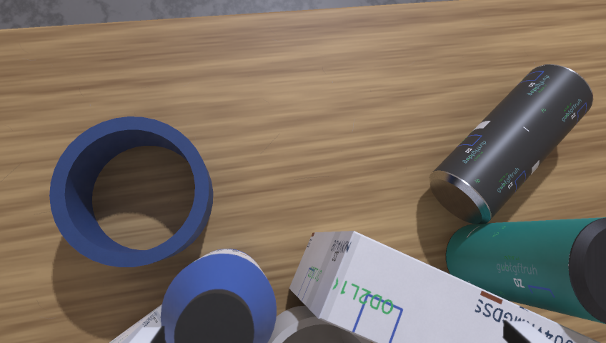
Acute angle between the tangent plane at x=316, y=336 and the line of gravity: 90°
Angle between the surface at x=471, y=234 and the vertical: 0°
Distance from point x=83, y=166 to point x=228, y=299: 16.4 centimetres
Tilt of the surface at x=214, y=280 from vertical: 27°
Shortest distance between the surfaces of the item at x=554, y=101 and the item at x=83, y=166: 16.2 centimetres
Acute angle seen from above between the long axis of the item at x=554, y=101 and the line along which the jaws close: 43°
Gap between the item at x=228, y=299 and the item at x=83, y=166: 1.2 centimetres
